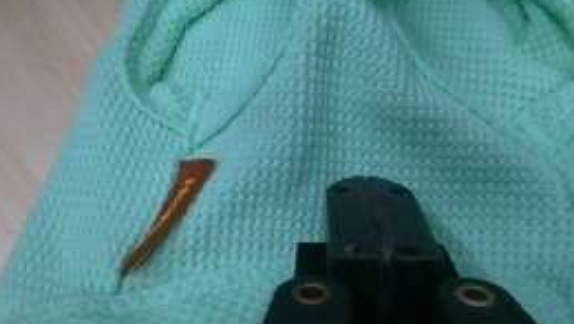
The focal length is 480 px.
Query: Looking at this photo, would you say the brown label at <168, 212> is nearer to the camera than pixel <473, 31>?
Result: Yes
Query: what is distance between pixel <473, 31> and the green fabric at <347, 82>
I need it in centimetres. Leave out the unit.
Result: 4.5
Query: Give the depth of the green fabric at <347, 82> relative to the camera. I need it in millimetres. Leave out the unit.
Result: 124
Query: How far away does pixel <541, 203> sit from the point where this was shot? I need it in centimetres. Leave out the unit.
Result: 10.1
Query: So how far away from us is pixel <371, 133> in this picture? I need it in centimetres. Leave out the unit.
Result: 12.0
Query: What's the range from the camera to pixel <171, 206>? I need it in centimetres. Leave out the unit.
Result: 11.1
